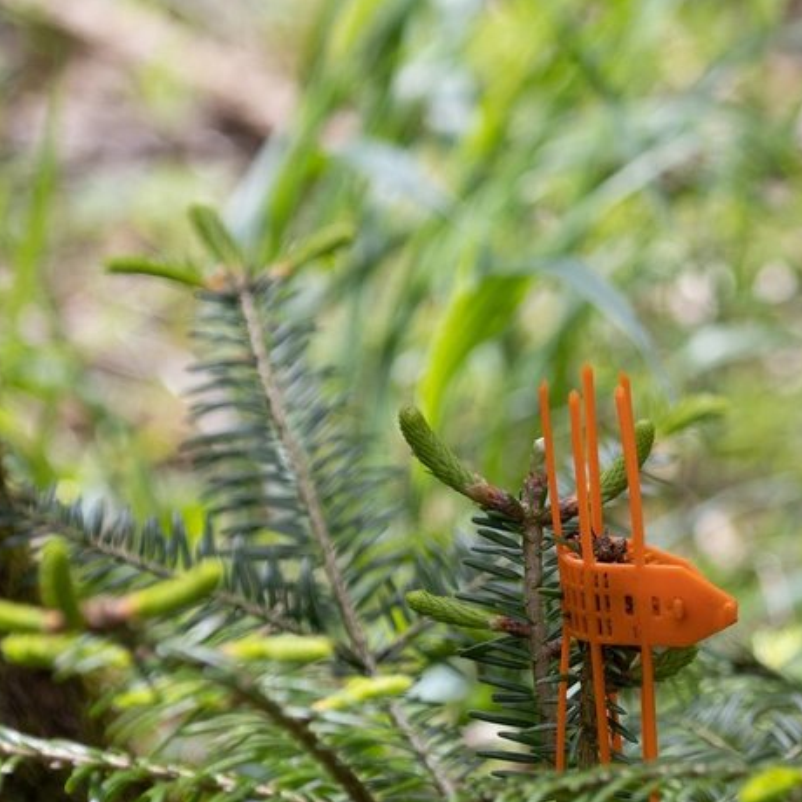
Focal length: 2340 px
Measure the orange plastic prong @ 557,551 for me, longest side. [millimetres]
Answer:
about 76 millimeters
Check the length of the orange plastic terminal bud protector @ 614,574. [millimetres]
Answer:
about 75 millimeters
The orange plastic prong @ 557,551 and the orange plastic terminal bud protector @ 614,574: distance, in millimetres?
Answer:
about 18 millimeters
